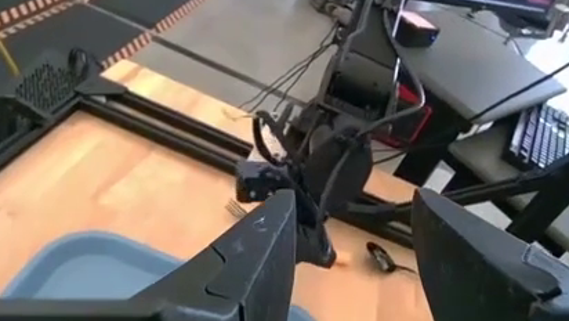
Operator: For this image, determine the depth of pixel x=210, y=133.
Robot: 0.77 meters
Operator: Is the distance from the camera to pixel x=66, y=58 smaller than the distance from the camera to pixel x=560, y=285? Write 1 for yes and 0 for no.
Robot: 0
Operator: Distance between pixel x=210, y=133 and pixel x=271, y=43 please
Robot: 2.46 meters
Operator: How far is pixel x=66, y=58 to pixel x=560, y=285?
Robot: 1.38 meters
Operator: Which is farther from the spot the photo was taken from, pixel x=513, y=260 or pixel x=283, y=92?
Robot: pixel x=283, y=92
Operator: How far away does pixel x=271, y=43 sit from the point where this was shot?
Robot: 3.10 meters
Operator: Need depth of pixel x=220, y=57 from the camera.
Robot: 2.74 meters
